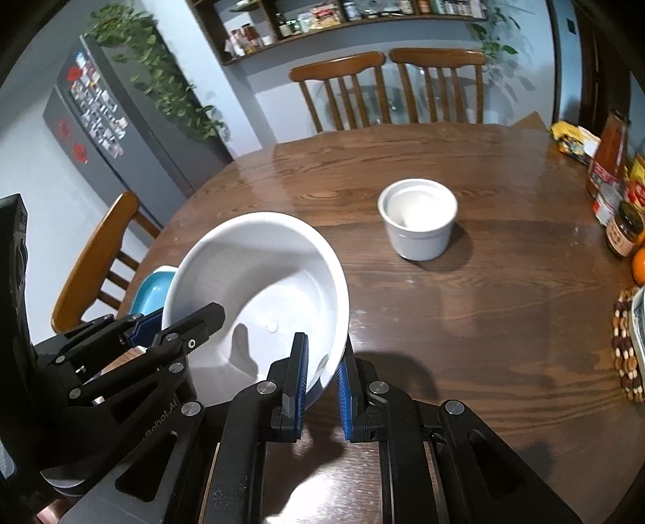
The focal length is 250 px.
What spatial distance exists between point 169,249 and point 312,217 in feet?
1.086

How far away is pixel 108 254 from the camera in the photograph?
0.482 m

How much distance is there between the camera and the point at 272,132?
134.7 centimetres

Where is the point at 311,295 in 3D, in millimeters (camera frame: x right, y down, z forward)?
(-5, 12, 154)

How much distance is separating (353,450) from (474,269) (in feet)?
0.740

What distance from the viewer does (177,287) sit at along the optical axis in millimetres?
139

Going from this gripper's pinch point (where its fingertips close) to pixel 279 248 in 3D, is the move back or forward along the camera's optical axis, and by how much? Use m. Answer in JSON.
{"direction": "forward", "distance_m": 0.022}

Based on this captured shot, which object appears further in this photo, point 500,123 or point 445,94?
point 500,123

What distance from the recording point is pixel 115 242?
502 mm

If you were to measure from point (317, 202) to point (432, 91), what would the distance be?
960mm

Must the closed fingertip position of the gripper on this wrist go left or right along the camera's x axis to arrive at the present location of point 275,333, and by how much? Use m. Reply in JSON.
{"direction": "left", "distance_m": 0.030}

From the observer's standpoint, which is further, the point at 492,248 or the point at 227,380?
the point at 492,248

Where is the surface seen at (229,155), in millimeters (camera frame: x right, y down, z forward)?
(-577, -770, 1391)

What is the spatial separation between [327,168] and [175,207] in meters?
1.133

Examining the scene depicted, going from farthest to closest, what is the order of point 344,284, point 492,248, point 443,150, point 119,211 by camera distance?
1. point 119,211
2. point 443,150
3. point 492,248
4. point 344,284

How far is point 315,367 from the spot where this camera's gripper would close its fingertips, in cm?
1.4

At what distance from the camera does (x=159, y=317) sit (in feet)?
0.437

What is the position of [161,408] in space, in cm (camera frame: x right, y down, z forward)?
(-5.8, 4.8, 6.7)

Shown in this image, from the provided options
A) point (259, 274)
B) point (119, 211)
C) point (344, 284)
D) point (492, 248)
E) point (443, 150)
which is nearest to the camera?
point (344, 284)

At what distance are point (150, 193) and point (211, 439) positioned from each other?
149.2 centimetres

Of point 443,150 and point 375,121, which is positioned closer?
point 443,150

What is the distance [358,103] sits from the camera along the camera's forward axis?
930 mm

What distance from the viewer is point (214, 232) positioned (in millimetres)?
144

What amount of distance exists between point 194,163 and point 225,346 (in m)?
1.342

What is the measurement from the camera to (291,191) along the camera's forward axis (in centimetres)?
43.2

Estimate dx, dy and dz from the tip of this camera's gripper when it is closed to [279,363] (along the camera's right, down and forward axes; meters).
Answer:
(-0.018, 0.000, -0.033)

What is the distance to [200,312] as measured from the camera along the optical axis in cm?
13.6
